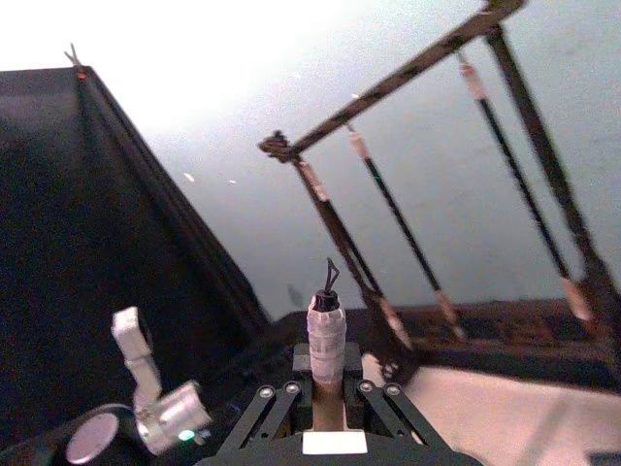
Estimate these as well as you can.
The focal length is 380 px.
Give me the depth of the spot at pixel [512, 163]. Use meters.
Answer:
0.281 m.
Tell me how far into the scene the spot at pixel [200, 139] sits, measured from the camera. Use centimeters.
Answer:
89.2 cm.
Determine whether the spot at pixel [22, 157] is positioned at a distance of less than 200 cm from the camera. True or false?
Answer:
True.
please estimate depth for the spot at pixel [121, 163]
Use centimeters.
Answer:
104.1 cm.
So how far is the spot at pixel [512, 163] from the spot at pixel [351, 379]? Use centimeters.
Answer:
22.0 cm.
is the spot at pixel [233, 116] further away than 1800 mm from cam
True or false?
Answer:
False.
